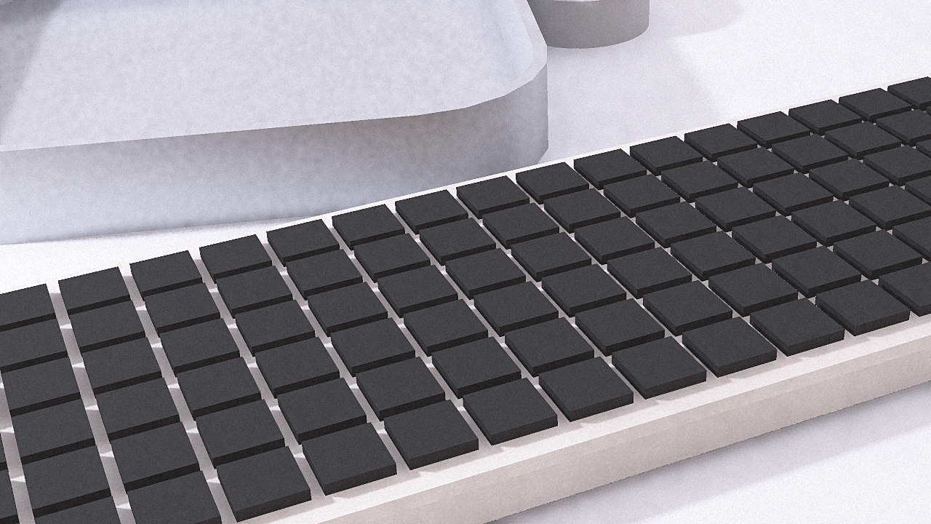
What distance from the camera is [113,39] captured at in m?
0.553

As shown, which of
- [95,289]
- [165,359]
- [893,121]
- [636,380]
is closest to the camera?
[636,380]

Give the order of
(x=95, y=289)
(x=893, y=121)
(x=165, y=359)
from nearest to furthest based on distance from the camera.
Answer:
(x=165, y=359) < (x=95, y=289) < (x=893, y=121)

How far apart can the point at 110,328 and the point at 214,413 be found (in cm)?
4.9

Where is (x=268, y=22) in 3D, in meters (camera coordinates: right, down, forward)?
(-0.081, -0.098, 0.562)

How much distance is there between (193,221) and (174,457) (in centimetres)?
13.7

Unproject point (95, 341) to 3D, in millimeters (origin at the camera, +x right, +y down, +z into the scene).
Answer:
(-90, 19, 337)

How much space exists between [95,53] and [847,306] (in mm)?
328

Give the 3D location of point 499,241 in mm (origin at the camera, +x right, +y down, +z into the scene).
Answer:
(9, -6, 376)

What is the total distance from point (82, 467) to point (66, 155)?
13.8 centimetres

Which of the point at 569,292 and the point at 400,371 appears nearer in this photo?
the point at 400,371

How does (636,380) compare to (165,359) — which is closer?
(636,380)

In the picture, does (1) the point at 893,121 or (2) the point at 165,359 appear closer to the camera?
(2) the point at 165,359

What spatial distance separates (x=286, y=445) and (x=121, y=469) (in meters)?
0.036

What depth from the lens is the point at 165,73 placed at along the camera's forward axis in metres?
0.520

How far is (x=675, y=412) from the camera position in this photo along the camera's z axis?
30.7cm

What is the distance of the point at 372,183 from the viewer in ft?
1.379

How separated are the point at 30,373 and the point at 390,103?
0.643 feet

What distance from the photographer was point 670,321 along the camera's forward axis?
1.094 feet

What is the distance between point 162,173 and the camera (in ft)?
1.348

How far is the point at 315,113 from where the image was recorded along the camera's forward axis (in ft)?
1.583

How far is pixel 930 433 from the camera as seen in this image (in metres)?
0.319

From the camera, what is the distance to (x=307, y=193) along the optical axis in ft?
1.377
